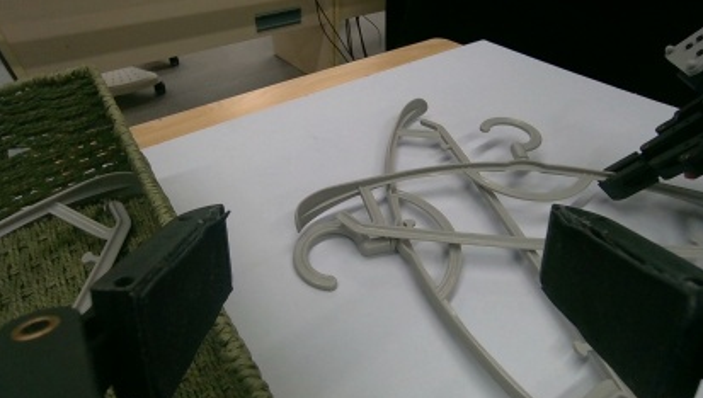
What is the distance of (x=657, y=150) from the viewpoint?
0.329m

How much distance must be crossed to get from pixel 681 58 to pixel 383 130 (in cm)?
26.9

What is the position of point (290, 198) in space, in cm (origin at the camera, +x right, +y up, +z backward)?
(-5.8, 0.1, -35.0)

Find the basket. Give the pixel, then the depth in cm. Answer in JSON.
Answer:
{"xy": [147, 182], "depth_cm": 18.0}

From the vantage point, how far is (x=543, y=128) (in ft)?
1.500

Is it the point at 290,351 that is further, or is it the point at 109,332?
the point at 290,351

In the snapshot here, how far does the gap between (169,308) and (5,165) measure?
32.1 centimetres

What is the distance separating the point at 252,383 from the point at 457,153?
32.6 centimetres

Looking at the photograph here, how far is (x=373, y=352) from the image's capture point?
0.241 meters

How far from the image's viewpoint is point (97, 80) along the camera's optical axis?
0.871 feet

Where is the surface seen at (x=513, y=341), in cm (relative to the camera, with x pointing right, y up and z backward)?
(11.0, -9.6, -25.0)

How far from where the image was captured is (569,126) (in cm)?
46.0

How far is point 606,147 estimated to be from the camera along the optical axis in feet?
1.404

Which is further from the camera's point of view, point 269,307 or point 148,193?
point 269,307

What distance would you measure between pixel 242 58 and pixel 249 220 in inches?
77.49

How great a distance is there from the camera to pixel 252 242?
309mm

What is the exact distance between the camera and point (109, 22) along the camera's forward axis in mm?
1156

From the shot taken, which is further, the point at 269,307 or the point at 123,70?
the point at 123,70
